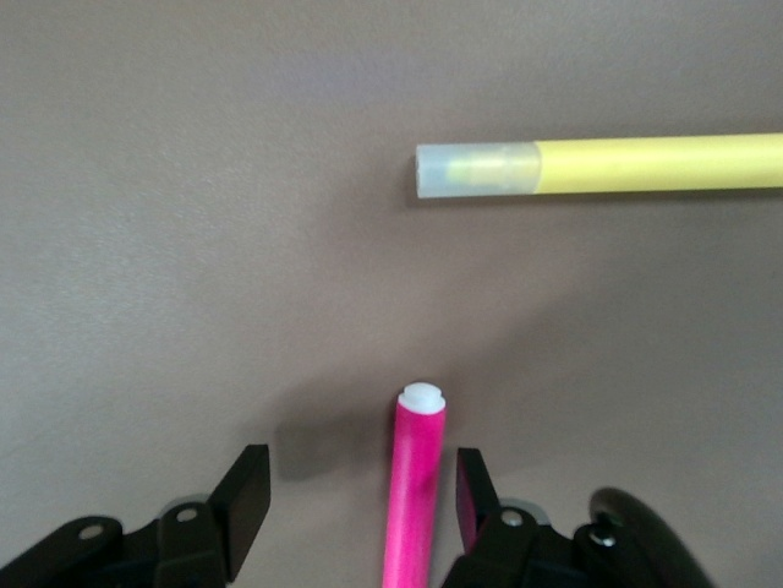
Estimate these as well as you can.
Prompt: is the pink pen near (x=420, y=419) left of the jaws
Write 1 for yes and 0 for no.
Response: 0

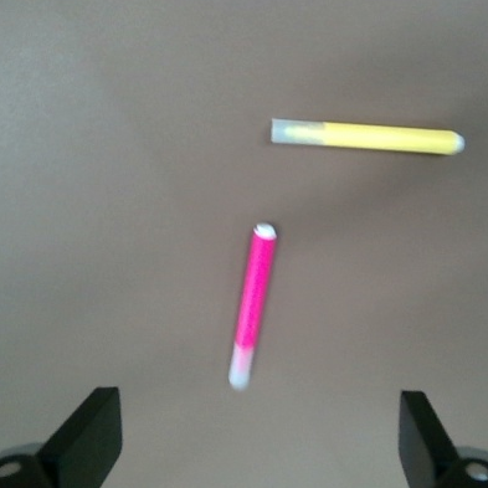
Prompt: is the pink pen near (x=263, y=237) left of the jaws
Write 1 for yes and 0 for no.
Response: 1

